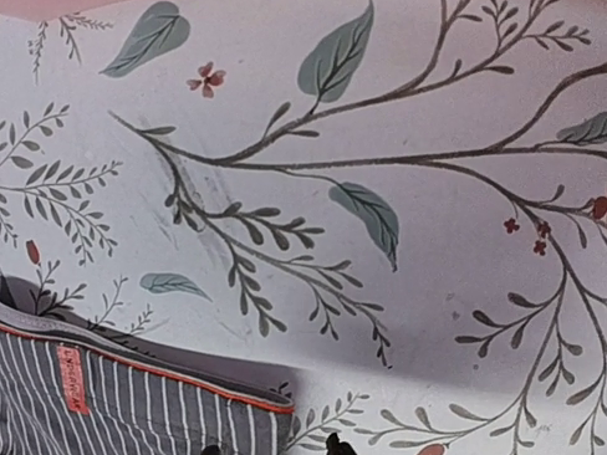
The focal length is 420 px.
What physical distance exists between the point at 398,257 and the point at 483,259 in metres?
0.024

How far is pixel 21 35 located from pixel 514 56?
0.568ft

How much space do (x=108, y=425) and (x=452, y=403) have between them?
12.3cm

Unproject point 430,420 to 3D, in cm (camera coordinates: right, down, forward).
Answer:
(4.0, 5.8, 11.6)

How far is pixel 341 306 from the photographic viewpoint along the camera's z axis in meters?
0.118

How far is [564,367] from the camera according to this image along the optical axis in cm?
10.7

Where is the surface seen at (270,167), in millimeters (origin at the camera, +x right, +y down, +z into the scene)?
(-9, -17, 118)

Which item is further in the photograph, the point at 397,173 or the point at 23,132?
the point at 23,132

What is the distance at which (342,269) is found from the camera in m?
0.117

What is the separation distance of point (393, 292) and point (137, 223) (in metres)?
0.081

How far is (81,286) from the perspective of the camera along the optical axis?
135 millimetres

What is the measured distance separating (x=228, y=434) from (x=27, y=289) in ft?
0.315

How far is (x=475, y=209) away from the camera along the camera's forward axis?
0.355ft

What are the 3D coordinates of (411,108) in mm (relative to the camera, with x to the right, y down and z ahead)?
(29, -32, 109)

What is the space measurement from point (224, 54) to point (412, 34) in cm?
5.4

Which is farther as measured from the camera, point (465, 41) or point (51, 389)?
point (51, 389)

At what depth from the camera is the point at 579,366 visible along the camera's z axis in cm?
10.6

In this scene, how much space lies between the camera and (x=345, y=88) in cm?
11.1

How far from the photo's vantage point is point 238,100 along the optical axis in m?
0.117

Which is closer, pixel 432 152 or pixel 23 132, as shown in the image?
pixel 432 152

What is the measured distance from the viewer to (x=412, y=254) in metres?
0.113
